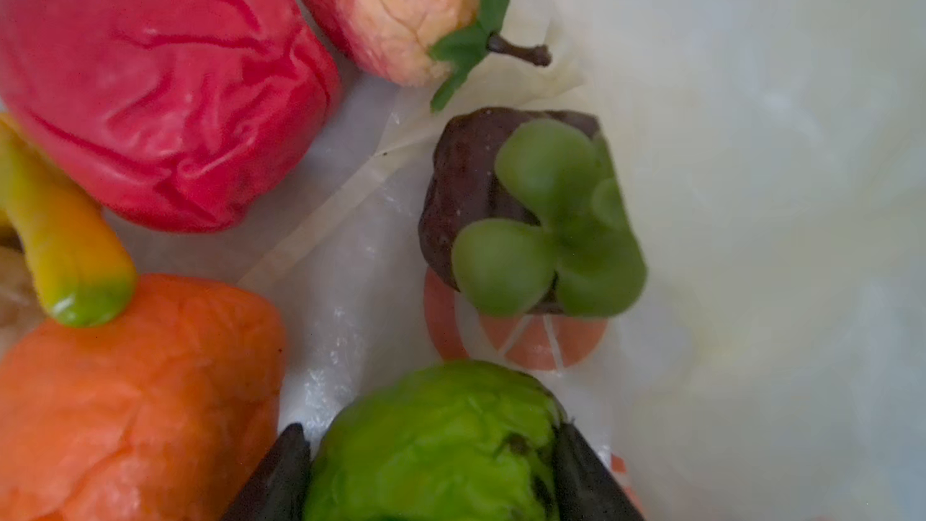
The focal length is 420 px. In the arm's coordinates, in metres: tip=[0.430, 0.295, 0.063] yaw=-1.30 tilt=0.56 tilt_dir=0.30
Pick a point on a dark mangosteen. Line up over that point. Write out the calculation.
Dark mangosteen: pixel (471, 184)
Going straight down, the gripper lands at: (439, 441)
Error right in the image: about 0.007 m
Error up in the image: about 0.054 m
Image right, in the arm's axes = (cos(yaw), sin(yaw)) = (cos(-1.30), sin(-1.30)) = (0.267, -0.964)
Image up, in the arm's axes = (-sin(yaw), cos(yaw)) = (0.964, 0.267)
Move = error right * image right + error up * image up = 0.007 * (0.267, -0.964) + 0.054 * (0.964, 0.267) = (0.054, 0.008) m
Target = tip + move = (0.430, 0.295) + (0.054, 0.008) = (0.484, 0.303) m
Length of the move = sqrt(0.054^2 + 0.008^2) = 0.055 m
Lined up to begin with (within 0.02 m)? 0.055 >= 0.02, so no
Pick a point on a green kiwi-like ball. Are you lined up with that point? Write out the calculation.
Green kiwi-like ball: pixel (432, 462)
Going straight down, the gripper lands at: (439, 441)
Error right in the image: about -0.001 m
Error up in the image: about 0.009 m, ignoring height (the point only appears below the landing spot because of the viewpoint)
Image right, in the arm's axes = (cos(yaw), sin(yaw)) = (cos(-1.30), sin(-1.30)) = (0.267, -0.964)
Image up, in the arm's axes = (-sin(yaw), cos(yaw)) = (0.964, 0.267)
Move = error right * image right + error up * image up = -0.001 * (0.267, -0.964) + 0.009 * (0.964, 0.267) = (0.008, 0.003) m
Target = tip + move = (0.430, 0.295) + (0.008, 0.003) = (0.438, 0.298) m
Length of the move = sqrt(0.008^2 + 0.003^2) = 0.009 m
Lined up (within 0.02 m)? 0.009 < 0.02, so yes
